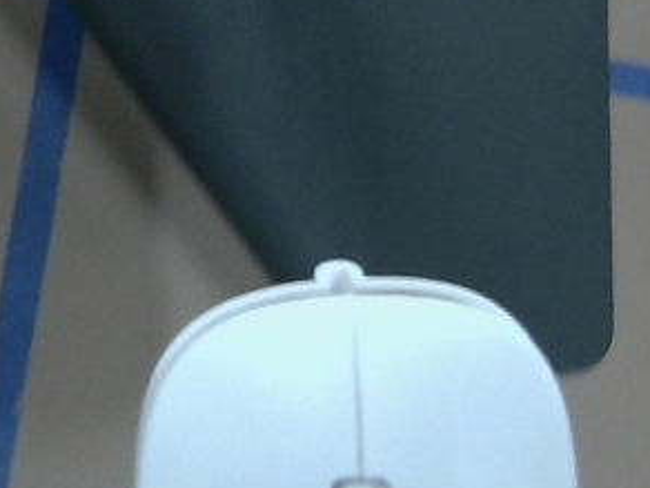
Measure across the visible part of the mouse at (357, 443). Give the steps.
Actual span ≈ 5.6 cm
Endpoints: (139, 443), (573, 443)
Span in the image = 573 - 139 = 434 px
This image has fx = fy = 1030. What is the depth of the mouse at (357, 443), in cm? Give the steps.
Depth = focal length · actual span / span in the image = 1030 · 5.6 / 434 = 13.3 cm
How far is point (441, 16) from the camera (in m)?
0.281
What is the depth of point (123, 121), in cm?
26.4
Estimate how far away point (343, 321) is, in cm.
13.1
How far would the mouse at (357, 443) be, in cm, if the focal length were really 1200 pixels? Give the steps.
Depth = focal length · actual span / span in the image = 1200 · 5.6 / 434 = 15.5 cm
